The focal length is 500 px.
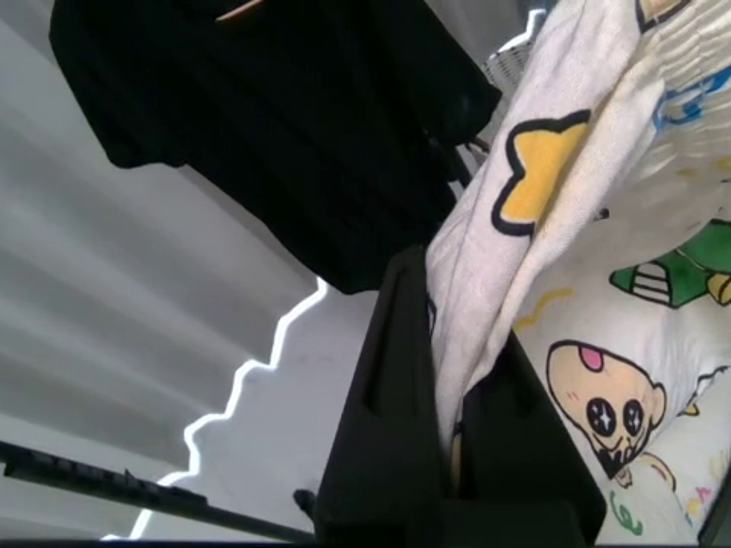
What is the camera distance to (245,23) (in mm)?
550

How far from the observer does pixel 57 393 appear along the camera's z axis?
1063 mm

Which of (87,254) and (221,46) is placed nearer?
(221,46)

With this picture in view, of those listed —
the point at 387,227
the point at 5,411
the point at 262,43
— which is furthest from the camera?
the point at 5,411

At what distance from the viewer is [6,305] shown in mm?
939

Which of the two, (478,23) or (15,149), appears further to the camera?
(478,23)

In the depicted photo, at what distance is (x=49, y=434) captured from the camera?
1.059 m

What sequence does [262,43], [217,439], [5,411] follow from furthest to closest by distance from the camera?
[217,439]
[5,411]
[262,43]

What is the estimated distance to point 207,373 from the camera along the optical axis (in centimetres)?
126.9

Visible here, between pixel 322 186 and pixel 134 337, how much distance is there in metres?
0.656

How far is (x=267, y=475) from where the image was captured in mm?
1272

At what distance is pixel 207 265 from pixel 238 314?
16.1 cm

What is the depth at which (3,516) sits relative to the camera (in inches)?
42.56

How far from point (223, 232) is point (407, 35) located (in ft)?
2.427

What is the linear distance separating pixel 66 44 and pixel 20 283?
0.522 m

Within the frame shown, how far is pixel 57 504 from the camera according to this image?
44.93 inches

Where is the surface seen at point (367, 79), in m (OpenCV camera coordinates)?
(0.004, -0.225, 0.573)

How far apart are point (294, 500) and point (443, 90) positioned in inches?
40.49

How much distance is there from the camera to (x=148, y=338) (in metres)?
1.140

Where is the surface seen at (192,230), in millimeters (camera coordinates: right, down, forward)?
(-373, -95, 1093)

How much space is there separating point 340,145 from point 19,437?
0.917m

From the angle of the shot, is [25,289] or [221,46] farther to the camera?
[25,289]

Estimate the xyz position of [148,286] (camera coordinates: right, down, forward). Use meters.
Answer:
(-0.464, 0.028, 1.082)
